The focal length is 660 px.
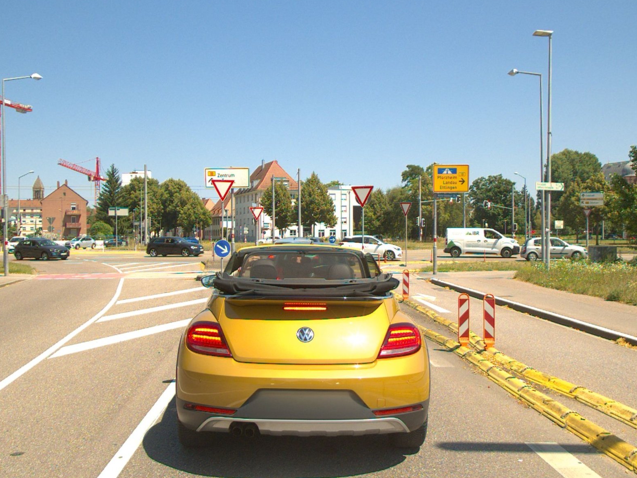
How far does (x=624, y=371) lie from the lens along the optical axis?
7.78 meters

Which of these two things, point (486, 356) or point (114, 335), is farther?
point (114, 335)

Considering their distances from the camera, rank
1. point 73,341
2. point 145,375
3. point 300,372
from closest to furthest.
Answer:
point 300,372, point 145,375, point 73,341

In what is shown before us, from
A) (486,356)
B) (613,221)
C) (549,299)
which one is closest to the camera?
(486,356)

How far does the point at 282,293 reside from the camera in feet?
14.9

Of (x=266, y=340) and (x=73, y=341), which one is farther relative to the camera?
(x=73, y=341)

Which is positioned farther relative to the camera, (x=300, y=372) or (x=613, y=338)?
(x=613, y=338)

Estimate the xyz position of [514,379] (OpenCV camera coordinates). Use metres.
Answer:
(2.05, 1.41, 6.94)

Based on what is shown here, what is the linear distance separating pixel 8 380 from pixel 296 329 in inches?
176

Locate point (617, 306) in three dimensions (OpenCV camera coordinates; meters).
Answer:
(6.21, 1.33, 13.75)

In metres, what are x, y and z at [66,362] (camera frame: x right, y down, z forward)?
(-3.14, 1.47, 8.16)

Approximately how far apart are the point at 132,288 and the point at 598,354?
15.0 m

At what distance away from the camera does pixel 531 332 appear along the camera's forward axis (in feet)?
36.3

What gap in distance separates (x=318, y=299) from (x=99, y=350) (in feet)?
18.4

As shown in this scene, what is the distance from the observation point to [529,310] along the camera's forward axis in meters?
14.2

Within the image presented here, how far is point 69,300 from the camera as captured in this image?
55.9 ft

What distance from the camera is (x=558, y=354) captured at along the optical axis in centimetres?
897

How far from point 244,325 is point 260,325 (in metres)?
0.10

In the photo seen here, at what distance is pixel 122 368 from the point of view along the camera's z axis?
7692mm

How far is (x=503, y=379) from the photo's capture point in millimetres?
7164

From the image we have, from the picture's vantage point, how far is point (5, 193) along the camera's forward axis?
3465 cm

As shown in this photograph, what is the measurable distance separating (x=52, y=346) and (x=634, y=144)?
23.1 m

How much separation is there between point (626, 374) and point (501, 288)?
11072mm
